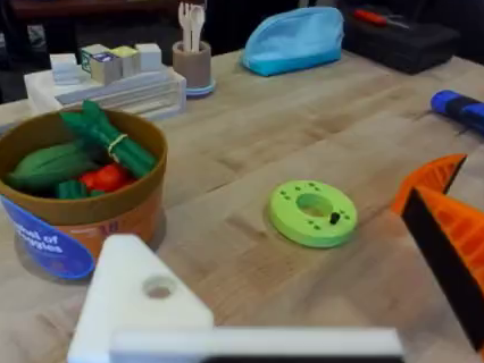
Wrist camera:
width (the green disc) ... 8.6 cm.
